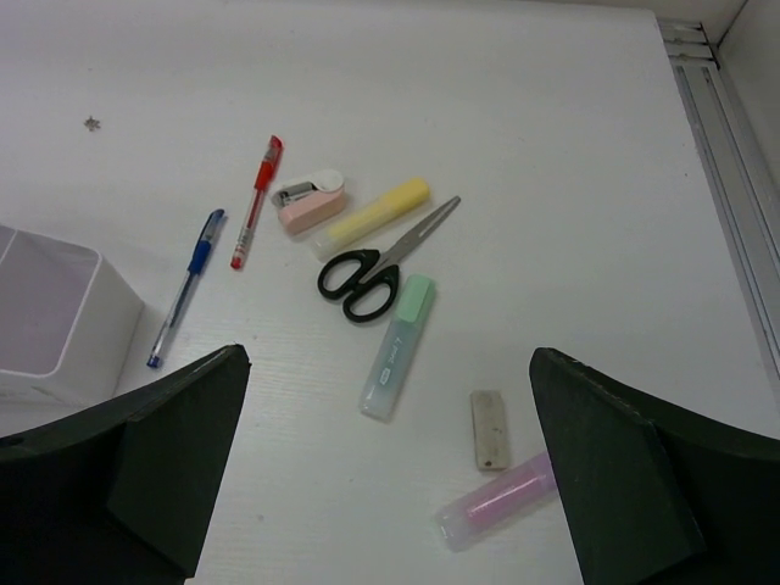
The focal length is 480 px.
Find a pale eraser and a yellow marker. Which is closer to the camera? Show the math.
Pale eraser: pixel (491, 438), depth ~ 32.9 cm
Yellow marker: pixel (407, 195), depth ~ 42.0 cm
Comparison: 32.9 < 42.0
Closer to the camera: pale eraser
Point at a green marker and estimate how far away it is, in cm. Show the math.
Pixel: (383, 386)
Opposite edges: (372, 416), (426, 277)
Span in pixels = sqrt((426 - 372)**2 + (416 - 277)**2) = 149 px
Real span ~ 11.6 cm
Distance = focal length * real span / span in pixels = 480 * 11.6 / 149 = 37.4 cm
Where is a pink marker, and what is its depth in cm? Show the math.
Pixel: (521, 486)
Opposite edges: (488, 483), (507, 516)
Span in pixels = sqrt((507 - 488)**2 + (516 - 483)**2) = 38 px
Real span ~ 2.4 cm
Distance = focal length * real span / span in pixels = 480 * 2.4 / 38 = 30.3 cm
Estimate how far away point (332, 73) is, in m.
0.519
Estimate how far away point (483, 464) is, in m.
0.322
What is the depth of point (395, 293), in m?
0.387
